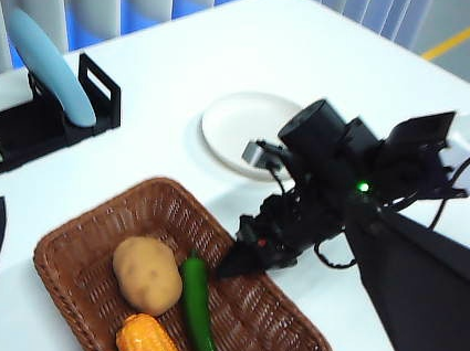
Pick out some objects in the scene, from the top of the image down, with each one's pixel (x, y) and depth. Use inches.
1. blue plate: [34, 48]; 26.7 in
2. white plate: [231, 121]; 34.3 in
3. brown potato: [147, 274]; 21.4 in

